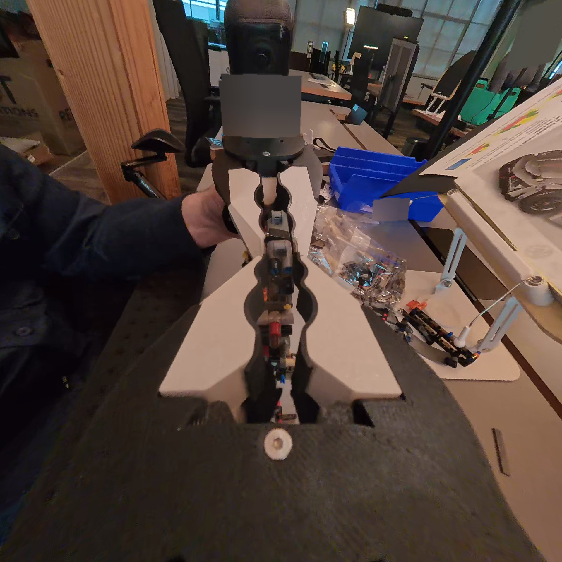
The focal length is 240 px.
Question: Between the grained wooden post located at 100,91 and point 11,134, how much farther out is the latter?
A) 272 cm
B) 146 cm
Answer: B)

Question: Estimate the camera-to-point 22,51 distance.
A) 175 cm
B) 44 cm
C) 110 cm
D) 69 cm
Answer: A)

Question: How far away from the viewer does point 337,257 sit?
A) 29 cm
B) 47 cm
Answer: B)

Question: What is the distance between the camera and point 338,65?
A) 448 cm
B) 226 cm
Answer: A)

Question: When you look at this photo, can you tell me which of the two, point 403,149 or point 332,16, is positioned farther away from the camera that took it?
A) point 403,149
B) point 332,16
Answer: B)

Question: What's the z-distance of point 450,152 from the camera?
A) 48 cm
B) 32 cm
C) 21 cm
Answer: A)

